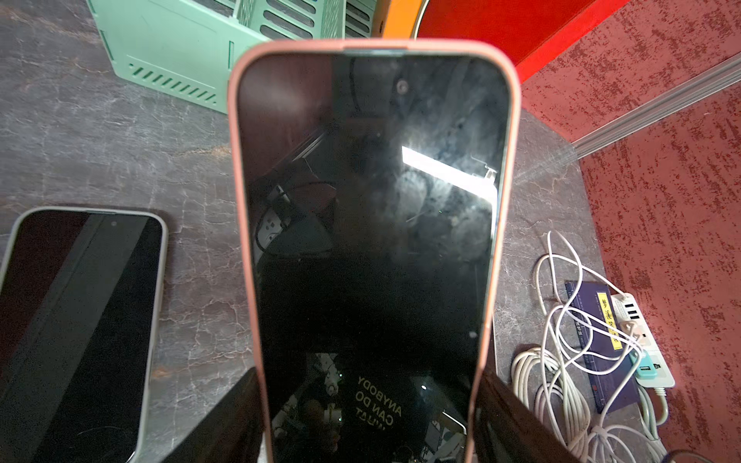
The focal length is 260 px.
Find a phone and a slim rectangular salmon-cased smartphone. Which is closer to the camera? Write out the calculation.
Phone: pixel (83, 264), depth ≈ 16.6 cm
Slim rectangular salmon-cased smartphone: pixel (374, 129), depth ≈ 6.7 cm
Depths: 6.7 < 16.6
Closer to the camera: slim rectangular salmon-cased smartphone
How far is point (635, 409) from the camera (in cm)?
44.4
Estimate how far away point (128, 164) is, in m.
0.201
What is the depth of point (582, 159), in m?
0.707
